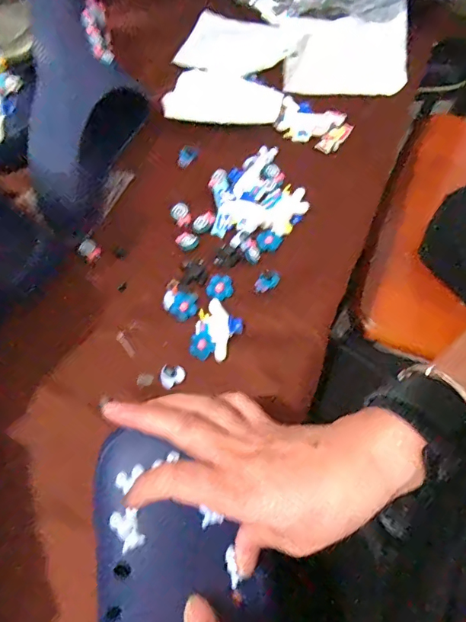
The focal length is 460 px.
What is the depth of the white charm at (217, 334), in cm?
42.6
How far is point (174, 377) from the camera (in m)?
0.41
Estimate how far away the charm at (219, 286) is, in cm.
44.0
